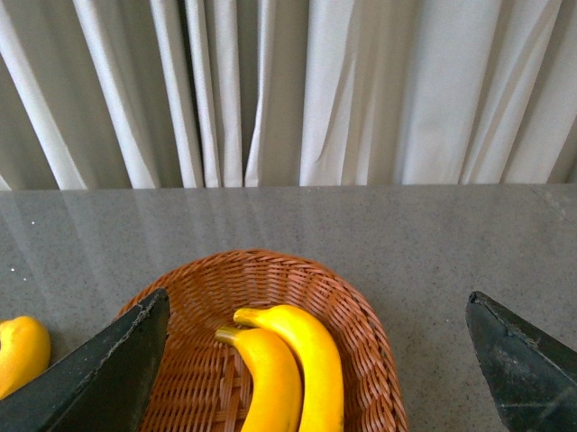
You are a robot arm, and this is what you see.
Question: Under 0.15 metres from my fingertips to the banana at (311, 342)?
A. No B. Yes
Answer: A. No

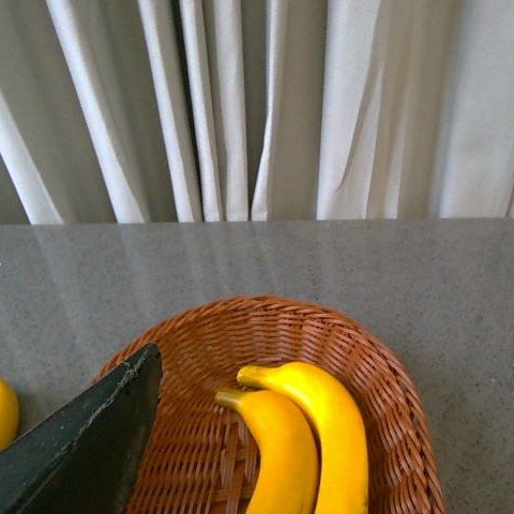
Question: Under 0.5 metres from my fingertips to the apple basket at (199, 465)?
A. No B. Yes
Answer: B. Yes

